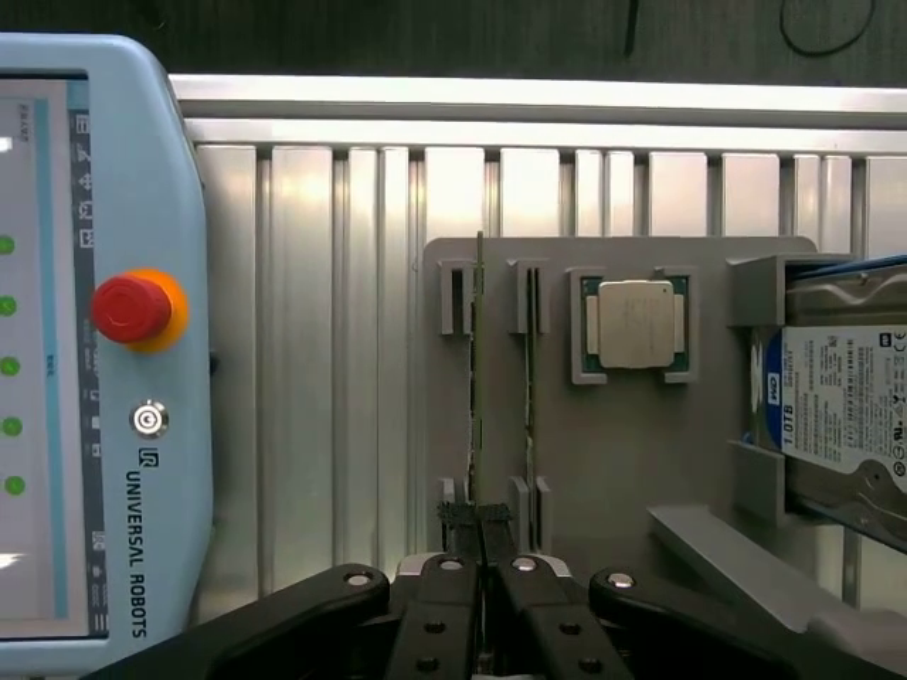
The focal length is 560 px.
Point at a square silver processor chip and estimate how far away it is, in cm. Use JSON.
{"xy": [634, 308], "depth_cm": 27.4}
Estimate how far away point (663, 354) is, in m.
0.275
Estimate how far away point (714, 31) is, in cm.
115.1
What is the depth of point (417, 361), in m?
0.295
